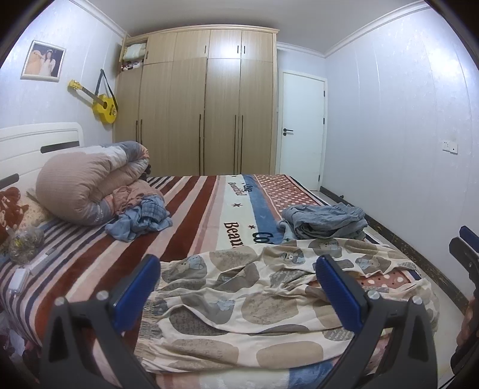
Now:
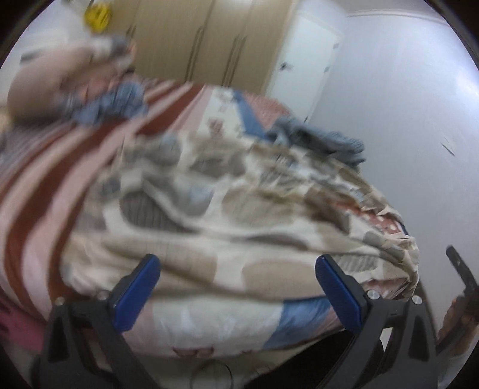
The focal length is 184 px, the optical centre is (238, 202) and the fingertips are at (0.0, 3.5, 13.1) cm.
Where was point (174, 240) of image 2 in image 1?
[209, 340]
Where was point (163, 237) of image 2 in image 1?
[202, 339]
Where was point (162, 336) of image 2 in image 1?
out of view
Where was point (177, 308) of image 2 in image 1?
[215, 378]
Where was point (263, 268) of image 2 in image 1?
[272, 351]
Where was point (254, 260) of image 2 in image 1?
[265, 346]
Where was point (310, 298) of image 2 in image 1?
[310, 364]
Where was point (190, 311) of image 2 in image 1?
[224, 380]
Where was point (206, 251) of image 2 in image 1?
[231, 346]
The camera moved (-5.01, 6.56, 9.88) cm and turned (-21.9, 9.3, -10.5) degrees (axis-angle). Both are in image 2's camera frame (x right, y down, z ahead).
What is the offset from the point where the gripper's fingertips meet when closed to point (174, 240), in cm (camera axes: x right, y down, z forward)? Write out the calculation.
Match in image 1: (209, 340)
Lens distortion: too large to triangulate
Depth by eye ≈ 19.6 cm
Right of the camera ≈ -7.3 cm
Down from the camera ≈ 4.2 cm
Offset = (right, down, depth) − fingertips = (-7.3, 4.2, 19.6) − (0.0, 3.5, 13.1) = (-7.3, 0.7, 6.5) cm
Between the fingers? no
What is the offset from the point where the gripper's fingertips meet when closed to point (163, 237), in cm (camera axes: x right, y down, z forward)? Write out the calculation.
Match in image 1: (202, 339)
Lens distortion: too large to triangulate
Depth by eye ≈ 19.3 cm
Right of the camera ≈ -8.5 cm
Down from the camera ≈ 3.9 cm
Offset = (right, down, depth) − fingertips = (-8.5, 3.9, 19.3) − (0.0, 3.5, 13.1) = (-8.5, 0.4, 6.2) cm
Between the fingers? no
